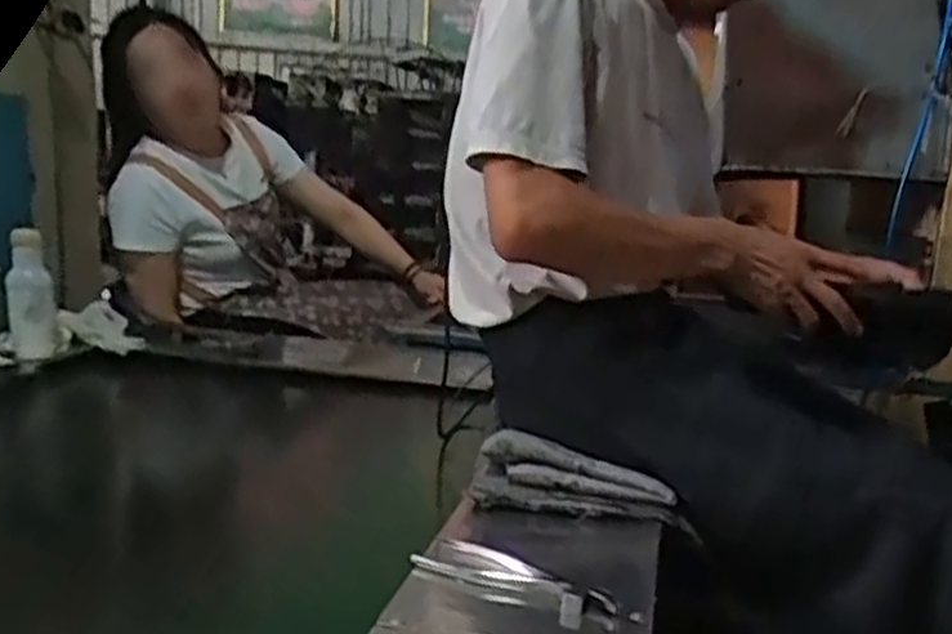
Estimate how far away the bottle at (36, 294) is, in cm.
145.8
